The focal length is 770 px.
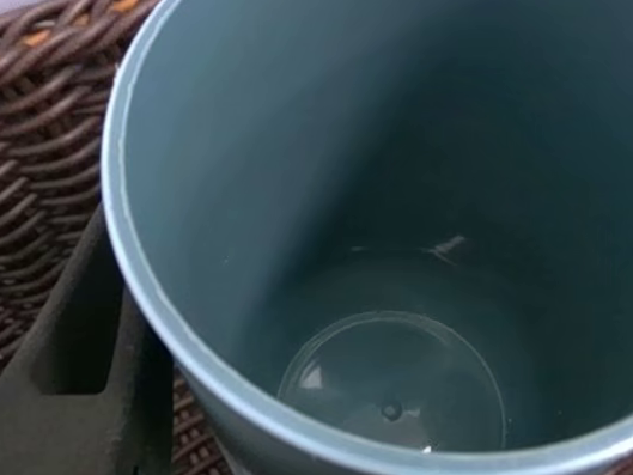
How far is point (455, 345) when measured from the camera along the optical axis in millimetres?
160

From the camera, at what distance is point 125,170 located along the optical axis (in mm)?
78

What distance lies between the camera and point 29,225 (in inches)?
7.17

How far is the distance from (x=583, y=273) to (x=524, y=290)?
0.066 feet

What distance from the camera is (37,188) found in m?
0.176

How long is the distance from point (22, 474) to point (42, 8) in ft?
0.348

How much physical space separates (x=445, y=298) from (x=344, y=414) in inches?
1.23

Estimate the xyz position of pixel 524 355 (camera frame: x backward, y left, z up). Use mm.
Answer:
(-148, -40, -23)

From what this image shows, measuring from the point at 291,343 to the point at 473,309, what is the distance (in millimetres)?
38

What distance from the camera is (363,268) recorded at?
0.532 feet

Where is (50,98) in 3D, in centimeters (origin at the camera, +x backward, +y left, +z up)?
(-16.0, 5.5, 2.9)

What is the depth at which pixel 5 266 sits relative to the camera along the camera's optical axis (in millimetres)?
190

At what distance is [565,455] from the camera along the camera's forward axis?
0.063 metres

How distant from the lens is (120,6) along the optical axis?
15.5 centimetres

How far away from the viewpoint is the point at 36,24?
0.500 feet

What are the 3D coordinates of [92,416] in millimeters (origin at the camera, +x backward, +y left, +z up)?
(-80, 22, -18)
